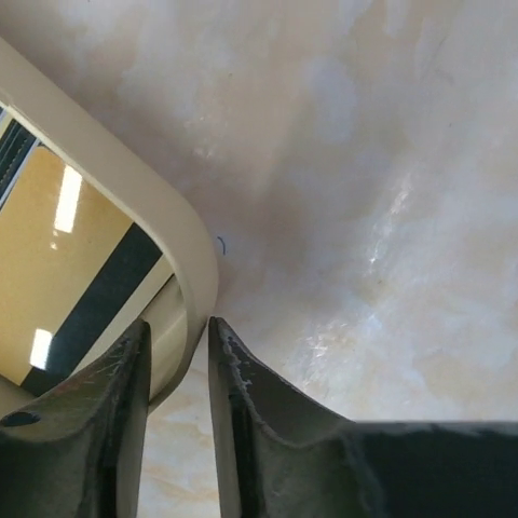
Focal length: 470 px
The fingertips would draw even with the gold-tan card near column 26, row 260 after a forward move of 1.2 inches.
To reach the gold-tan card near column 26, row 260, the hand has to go left.
